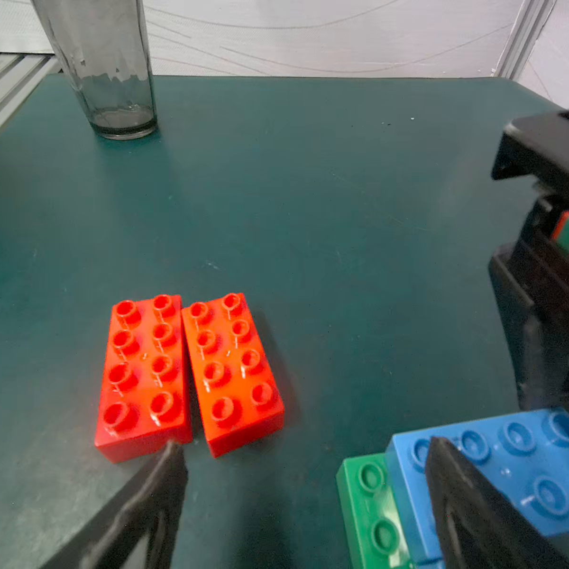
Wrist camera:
**Question:** Suppose the left side of the image were blacked out. Would the blue brick at pixel 528,449 be hidden?
Options: no | yes
**Answer:** no

**Question:** Which side of the image has the blue brick at pixel 528,449 in it, left or right?
Options: left | right
**Answer:** right

**Question:** If you slide a sheet of paper down over the printed photo from its top edge, which of the blue brick at pixel 528,449 or the green brick at pixel 377,544 gets hidden first?
Options: the blue brick | the green brick
**Answer:** the blue brick

